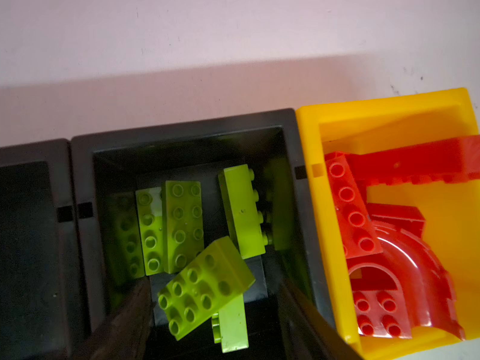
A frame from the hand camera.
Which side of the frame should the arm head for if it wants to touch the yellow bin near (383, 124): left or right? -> right
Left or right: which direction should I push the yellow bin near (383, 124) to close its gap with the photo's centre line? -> left
